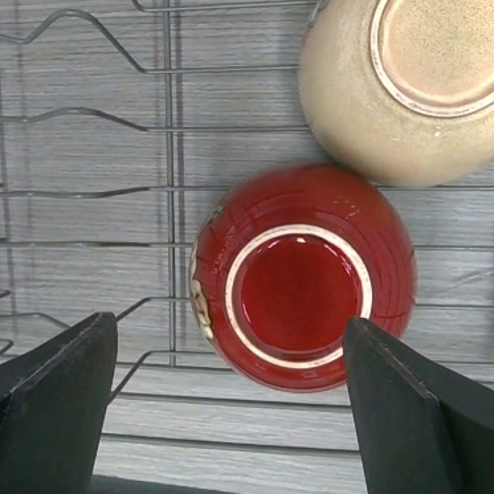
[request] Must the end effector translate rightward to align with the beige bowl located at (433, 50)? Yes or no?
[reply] yes
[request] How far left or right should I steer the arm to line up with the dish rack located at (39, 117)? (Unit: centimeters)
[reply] 11.2 cm left, approximately.
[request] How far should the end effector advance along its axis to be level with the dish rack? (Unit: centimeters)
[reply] It's 17.7 cm.
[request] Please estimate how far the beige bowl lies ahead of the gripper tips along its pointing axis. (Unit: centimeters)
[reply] Something like 10.1 cm.
